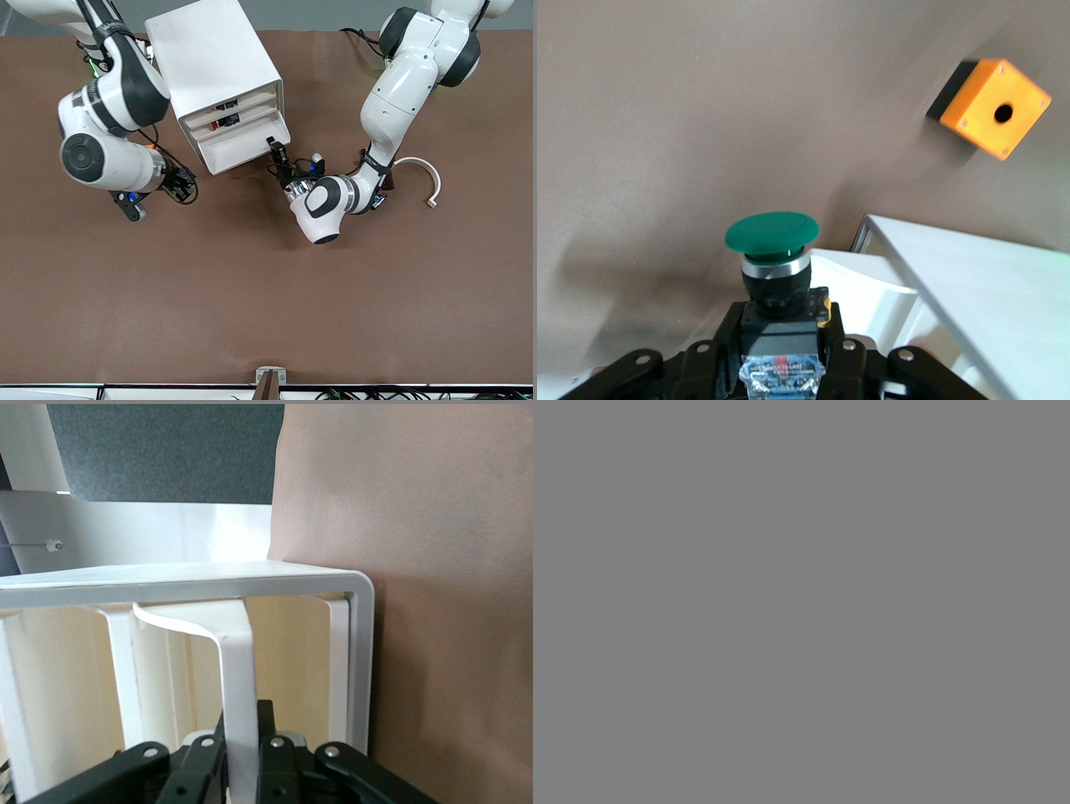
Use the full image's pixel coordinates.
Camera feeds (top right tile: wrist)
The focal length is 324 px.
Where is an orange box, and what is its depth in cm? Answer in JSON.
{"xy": [994, 108], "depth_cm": 32.0}
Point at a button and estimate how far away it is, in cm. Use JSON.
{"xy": [772, 251], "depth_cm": 12.5}
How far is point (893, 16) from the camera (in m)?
0.328
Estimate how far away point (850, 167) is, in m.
0.395
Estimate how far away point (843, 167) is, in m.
0.393
